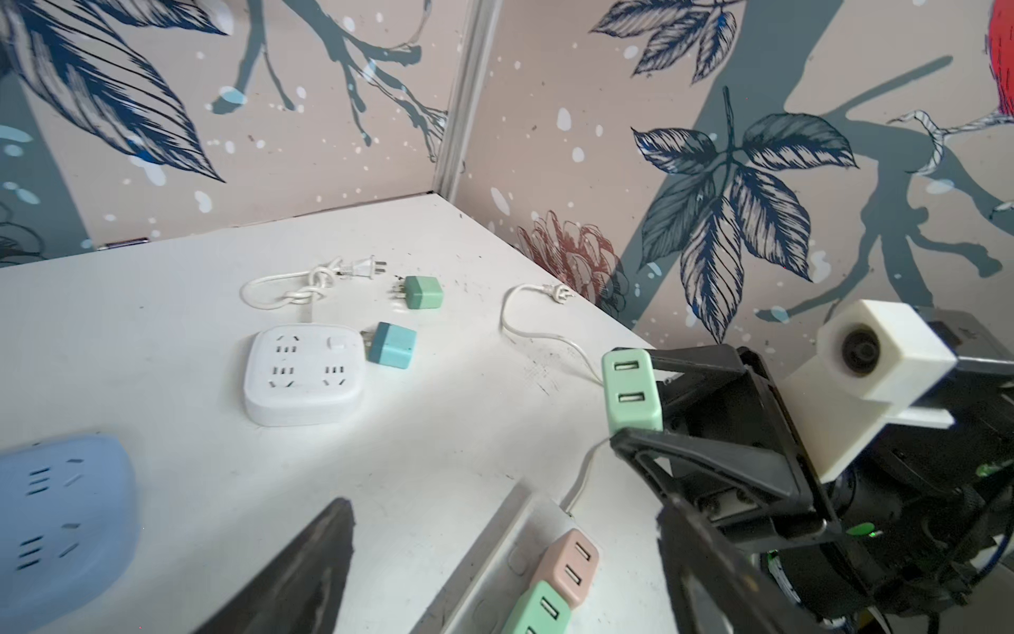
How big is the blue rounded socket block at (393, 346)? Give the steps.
Physical size ≈ 4.4 cm
Edges: (373, 340), (412, 352)
Apparent size = √((412 - 373)² + (352 - 340)²) = 41 px
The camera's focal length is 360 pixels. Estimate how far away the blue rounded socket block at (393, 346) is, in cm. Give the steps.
Depth = focal length · physical size / apparent size = 360 · 4.4 / 41 = 38.6 cm
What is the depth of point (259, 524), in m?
0.261
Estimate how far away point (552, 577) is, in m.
0.228
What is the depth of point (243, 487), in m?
0.274
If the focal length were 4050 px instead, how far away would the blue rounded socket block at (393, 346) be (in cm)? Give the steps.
Depth = focal length · physical size / apparent size = 4050 · 4.4 / 41 = 434.6 cm
